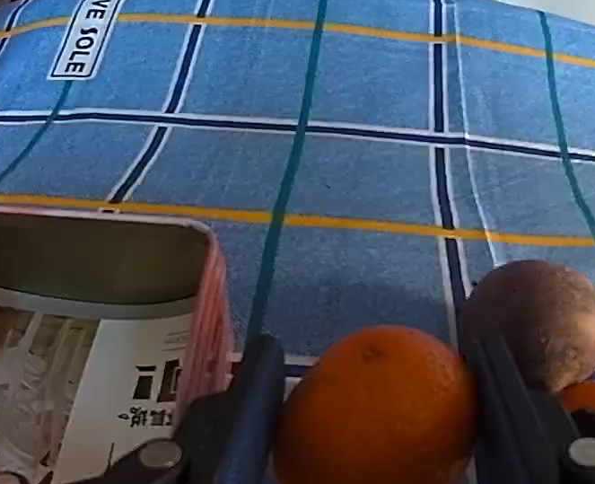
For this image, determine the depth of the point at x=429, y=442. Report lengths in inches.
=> 3.6 inches
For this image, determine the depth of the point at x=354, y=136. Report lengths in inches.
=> 11.7 inches
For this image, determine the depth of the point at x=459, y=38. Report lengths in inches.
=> 12.9 inches
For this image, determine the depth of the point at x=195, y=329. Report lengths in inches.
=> 5.4 inches
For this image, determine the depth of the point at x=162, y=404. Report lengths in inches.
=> 6.7 inches
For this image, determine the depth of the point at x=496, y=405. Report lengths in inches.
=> 3.6 inches
